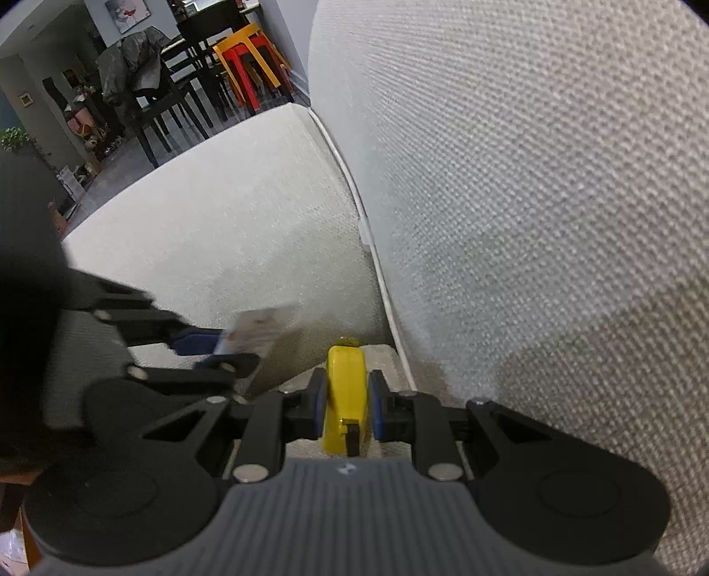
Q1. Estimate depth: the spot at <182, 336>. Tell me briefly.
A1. That's 7.1 inches.

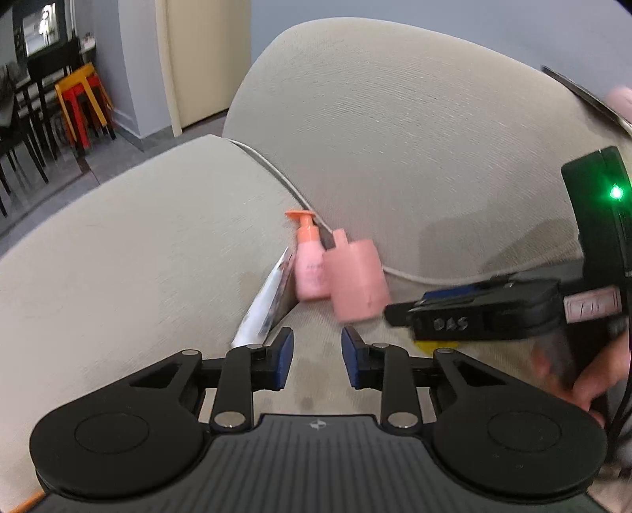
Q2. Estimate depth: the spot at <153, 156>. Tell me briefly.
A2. That's 49.9 inches.

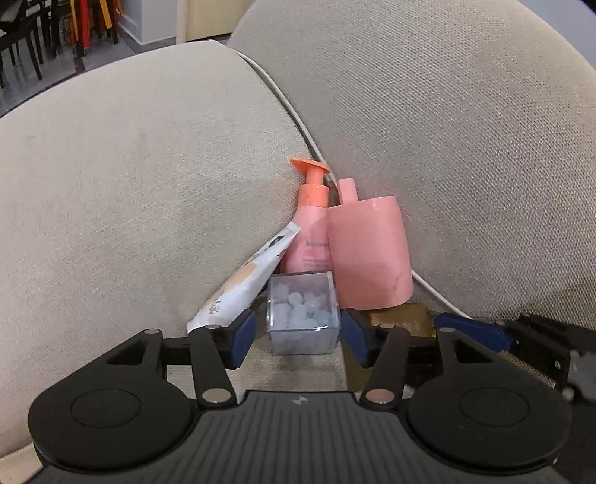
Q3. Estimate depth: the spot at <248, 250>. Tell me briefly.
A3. That's 7.8 inches.

